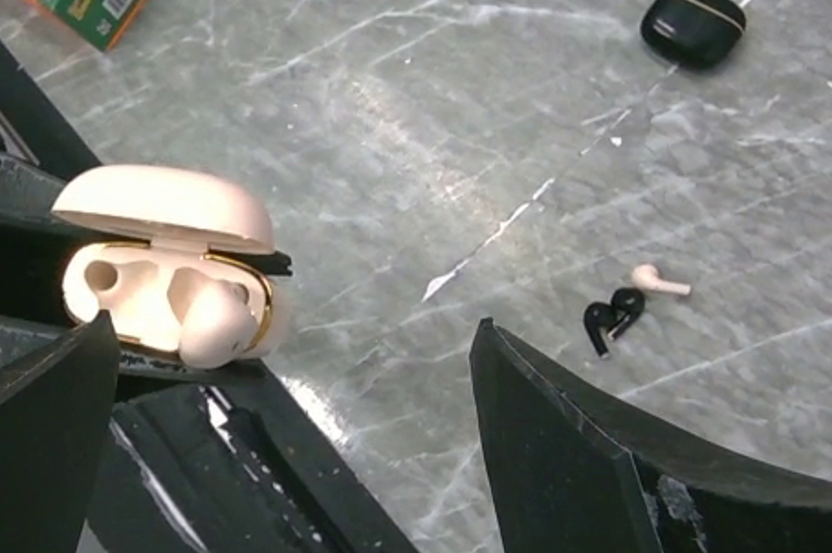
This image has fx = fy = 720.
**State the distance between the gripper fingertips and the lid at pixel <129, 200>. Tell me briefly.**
My estimate: 4.6 cm.

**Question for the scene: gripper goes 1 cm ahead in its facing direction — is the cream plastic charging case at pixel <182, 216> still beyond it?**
Yes.

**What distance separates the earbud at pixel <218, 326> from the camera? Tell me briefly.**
15.4 cm from the camera.

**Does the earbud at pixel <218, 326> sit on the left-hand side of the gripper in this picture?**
Yes.

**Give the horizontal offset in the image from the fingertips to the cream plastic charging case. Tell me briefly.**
2.3 cm to the left, approximately.

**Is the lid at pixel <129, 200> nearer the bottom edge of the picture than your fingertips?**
No.

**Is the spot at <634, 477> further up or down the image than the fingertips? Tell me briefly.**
In the image, the spot at <634, 477> appears further down.

